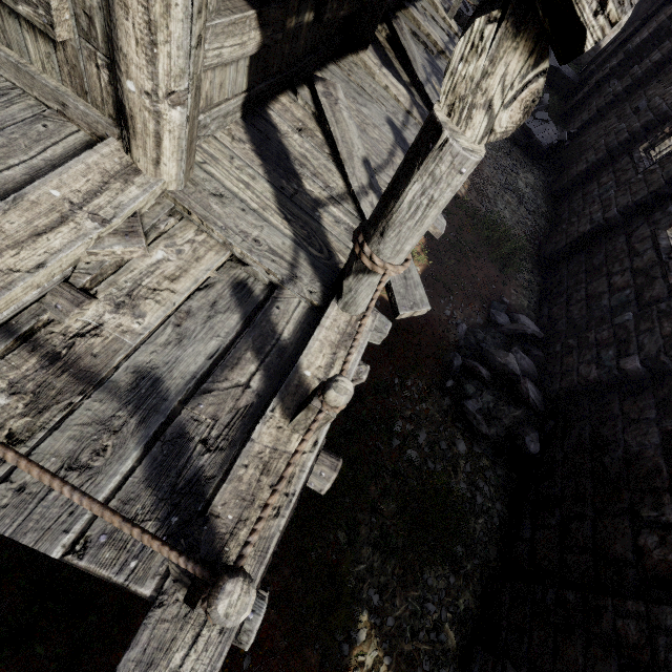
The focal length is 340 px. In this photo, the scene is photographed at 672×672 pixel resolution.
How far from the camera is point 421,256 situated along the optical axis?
7.73 m

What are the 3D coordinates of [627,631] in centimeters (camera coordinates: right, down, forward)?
(314, 319, 362)

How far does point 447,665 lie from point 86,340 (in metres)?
5.84

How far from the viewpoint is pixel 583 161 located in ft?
41.0

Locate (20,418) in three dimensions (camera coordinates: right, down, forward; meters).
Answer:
(-1.86, 0.49, 1.98)

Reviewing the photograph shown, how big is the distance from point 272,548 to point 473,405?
16.6ft

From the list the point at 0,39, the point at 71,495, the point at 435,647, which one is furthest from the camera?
the point at 435,647

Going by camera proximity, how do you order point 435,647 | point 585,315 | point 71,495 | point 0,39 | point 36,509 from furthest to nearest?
point 585,315, point 435,647, point 0,39, point 36,509, point 71,495

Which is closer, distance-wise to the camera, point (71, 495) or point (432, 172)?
point (71, 495)

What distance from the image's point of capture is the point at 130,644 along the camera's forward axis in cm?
174

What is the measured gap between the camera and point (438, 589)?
4.86 metres

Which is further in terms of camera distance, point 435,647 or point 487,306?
point 487,306

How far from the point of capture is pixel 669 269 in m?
6.64

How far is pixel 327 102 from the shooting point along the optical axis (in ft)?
14.2

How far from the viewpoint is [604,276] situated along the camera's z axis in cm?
799

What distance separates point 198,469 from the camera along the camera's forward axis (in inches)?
87.8

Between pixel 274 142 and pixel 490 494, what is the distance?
21.2 ft

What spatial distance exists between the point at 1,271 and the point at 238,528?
214cm

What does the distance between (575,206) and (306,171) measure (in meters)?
11.5

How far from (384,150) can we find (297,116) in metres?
1.42

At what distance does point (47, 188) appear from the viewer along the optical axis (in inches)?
90.4

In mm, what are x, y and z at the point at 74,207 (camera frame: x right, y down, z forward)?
(-1824, -896, 2340)

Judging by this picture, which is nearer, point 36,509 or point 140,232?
point 36,509
